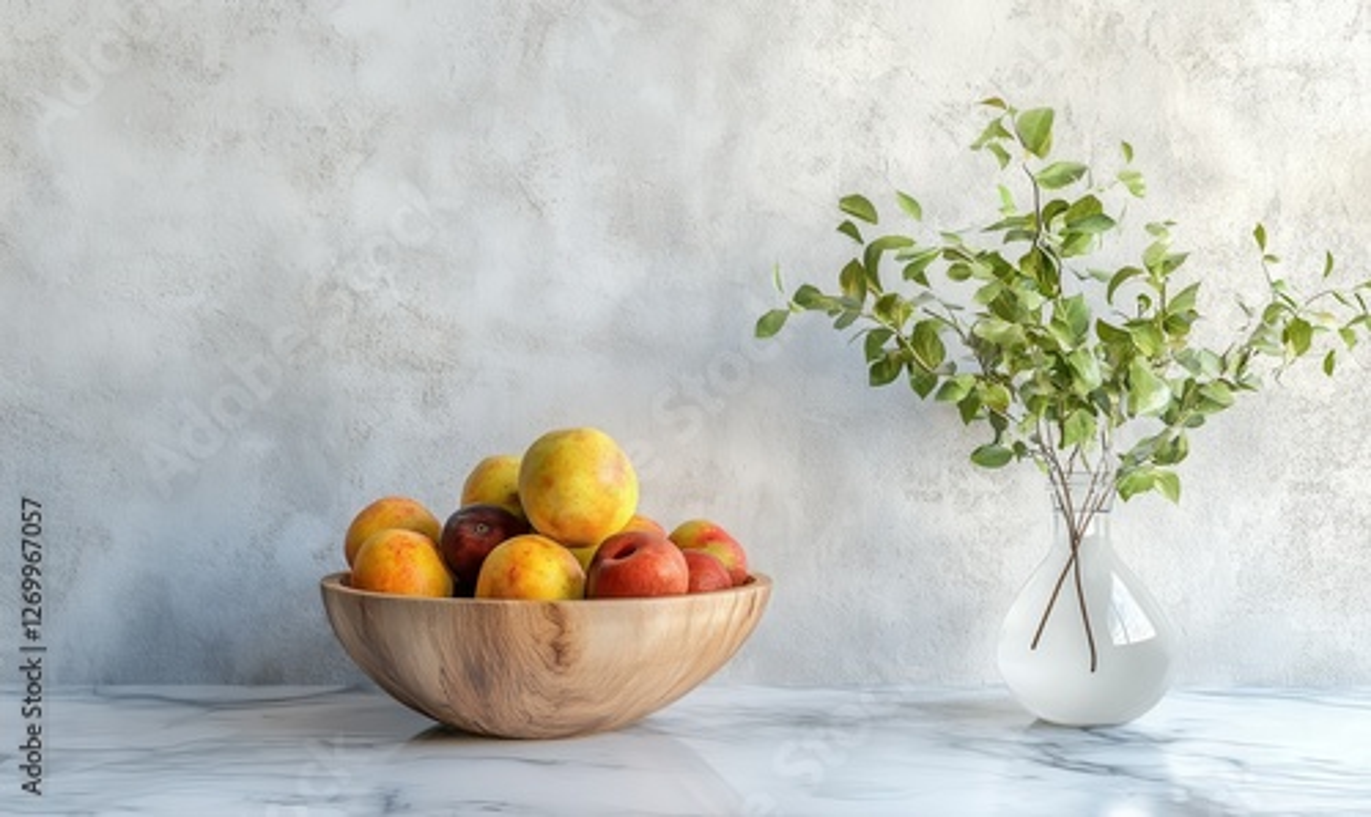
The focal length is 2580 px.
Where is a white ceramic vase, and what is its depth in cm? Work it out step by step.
Position in the image: (1084, 626)
Edges: (1073, 478), (1092, 725)
Span in pixels = sqrt((1092 - 1073)^2 + (725 - 478)^2) = 248 px
Real span ≈ 15.9 cm
Distance = focal length * real span / span in pixels = 2580 * 15.9 / 248 = 165.4 cm
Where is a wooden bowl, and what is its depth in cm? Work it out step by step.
Position in the image: (541, 656)
Edges: (349, 651), (749, 634)
Span in pixels = sqrt((749 - 349)^2 + (651 - 634)^2) = 400 px
Real span ≈ 24.2 cm
Distance = focal length * real span / span in pixels = 2580 * 24.2 / 400 = 156.1 cm
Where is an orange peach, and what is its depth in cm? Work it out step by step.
Position in the image: (577, 486)
Edges: (533, 445), (621, 527)
Span in pixels = sqrt((621 - 533)^2 + (527 - 445)^2) = 120 px
Real span ≈ 7.6 cm
Distance = focal length * real span / span in pixels = 2580 * 7.6 / 120 = 163.4 cm
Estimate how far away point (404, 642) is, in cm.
155.6
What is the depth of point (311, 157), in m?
1.792
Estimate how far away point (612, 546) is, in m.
1.600
